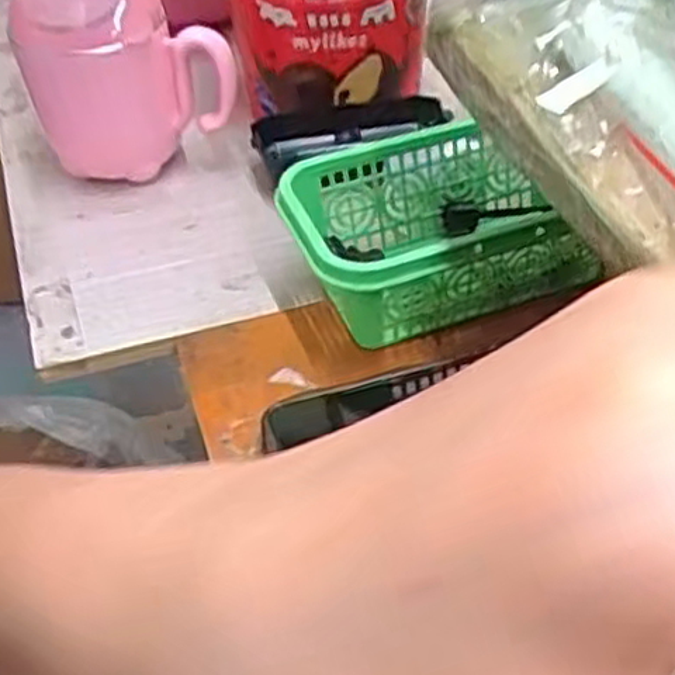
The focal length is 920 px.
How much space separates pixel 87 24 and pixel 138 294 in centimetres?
13.5

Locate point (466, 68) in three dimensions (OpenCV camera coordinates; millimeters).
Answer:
(49, -98, 356)

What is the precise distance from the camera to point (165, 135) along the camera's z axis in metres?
0.549

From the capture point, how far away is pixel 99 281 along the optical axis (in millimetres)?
495

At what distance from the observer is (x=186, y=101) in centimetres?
53.3

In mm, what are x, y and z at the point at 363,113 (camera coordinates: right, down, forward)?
(18, -127, 559)

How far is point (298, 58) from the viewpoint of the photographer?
0.536 meters

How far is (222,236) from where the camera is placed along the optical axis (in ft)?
1.689

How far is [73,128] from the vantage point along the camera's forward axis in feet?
1.763

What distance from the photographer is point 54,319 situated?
1.542 ft

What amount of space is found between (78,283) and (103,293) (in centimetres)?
1.5

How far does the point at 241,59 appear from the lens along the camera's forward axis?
57.6 centimetres

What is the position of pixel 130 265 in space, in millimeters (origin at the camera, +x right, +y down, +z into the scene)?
(-105, -35, 502)

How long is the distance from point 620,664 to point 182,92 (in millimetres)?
489

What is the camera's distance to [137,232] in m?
0.521

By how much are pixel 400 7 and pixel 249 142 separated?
0.111 metres

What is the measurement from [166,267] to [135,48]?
107 millimetres

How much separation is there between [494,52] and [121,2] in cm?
23.7
